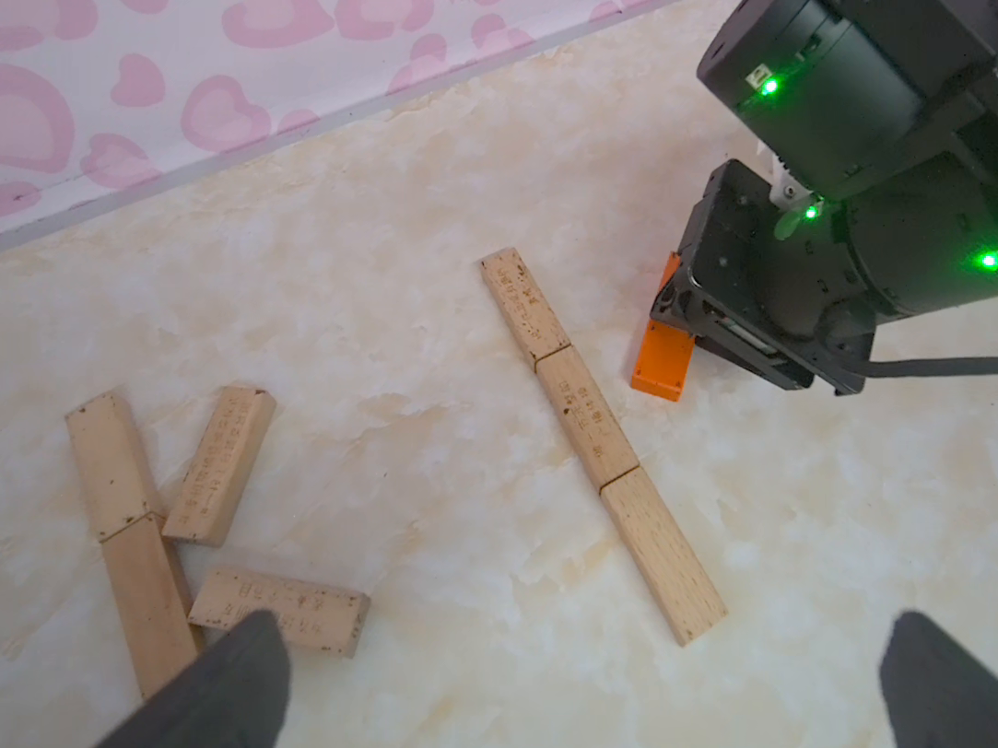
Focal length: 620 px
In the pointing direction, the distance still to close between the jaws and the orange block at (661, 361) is 21.4 centimetres.
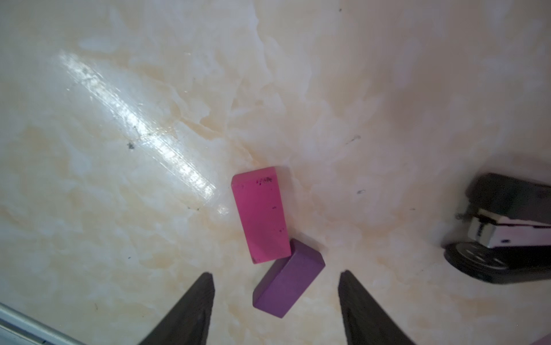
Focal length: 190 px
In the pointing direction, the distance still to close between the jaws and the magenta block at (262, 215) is 3.8 centimetres.
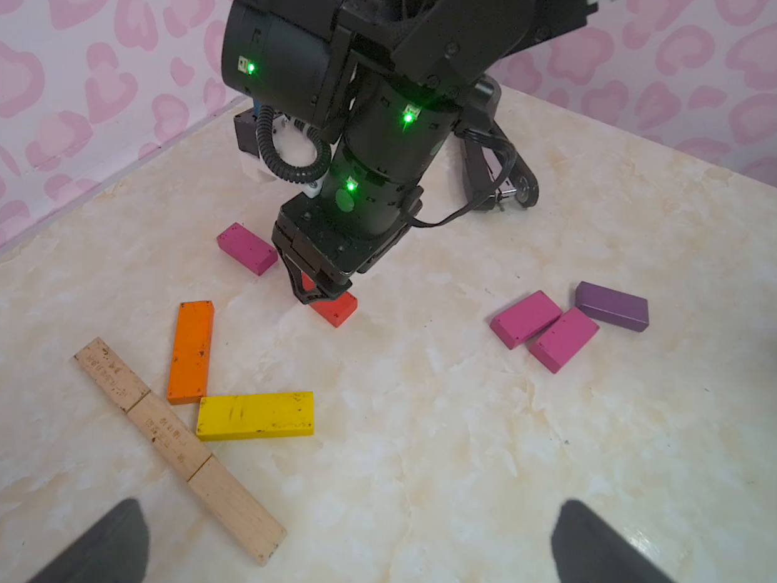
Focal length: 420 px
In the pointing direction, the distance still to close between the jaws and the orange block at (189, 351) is 23.6 centimetres.
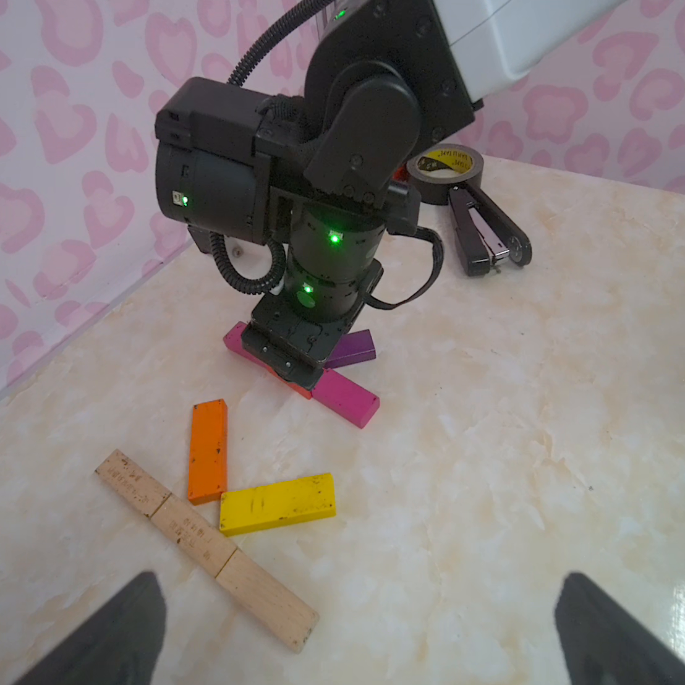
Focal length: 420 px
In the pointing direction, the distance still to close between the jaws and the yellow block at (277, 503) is 18.1 centimetres.
